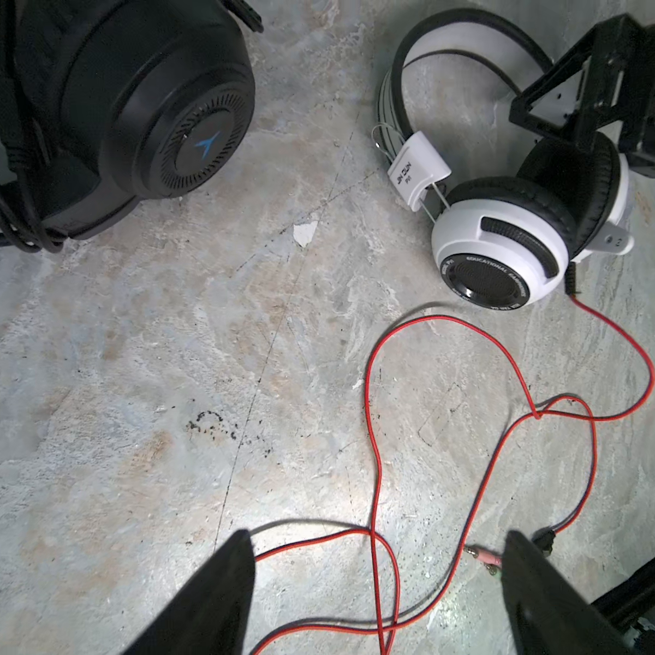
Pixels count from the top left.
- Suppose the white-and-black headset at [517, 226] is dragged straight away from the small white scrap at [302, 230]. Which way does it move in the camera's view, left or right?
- Right
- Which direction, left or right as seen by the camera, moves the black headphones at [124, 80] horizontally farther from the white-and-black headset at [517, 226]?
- Left
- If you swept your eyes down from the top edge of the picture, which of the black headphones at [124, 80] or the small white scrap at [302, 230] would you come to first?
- The black headphones
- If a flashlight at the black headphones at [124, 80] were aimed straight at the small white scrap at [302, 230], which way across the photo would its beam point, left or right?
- Right
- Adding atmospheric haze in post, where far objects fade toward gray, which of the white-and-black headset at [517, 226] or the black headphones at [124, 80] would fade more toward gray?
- The white-and-black headset
